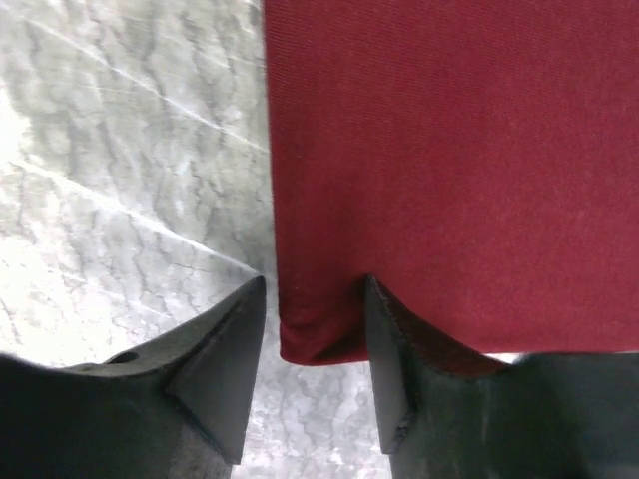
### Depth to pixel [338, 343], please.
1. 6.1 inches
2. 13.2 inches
1. 6.1 inches

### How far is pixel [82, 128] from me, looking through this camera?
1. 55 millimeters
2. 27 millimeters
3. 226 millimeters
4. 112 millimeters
4. 112 millimeters

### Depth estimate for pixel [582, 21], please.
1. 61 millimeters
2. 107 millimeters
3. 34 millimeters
2. 107 millimeters

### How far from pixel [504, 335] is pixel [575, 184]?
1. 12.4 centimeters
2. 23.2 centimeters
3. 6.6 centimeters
3. 6.6 centimeters

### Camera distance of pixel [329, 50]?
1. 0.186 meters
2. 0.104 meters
2. 0.104 meters

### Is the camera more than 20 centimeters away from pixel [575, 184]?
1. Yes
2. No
2. No

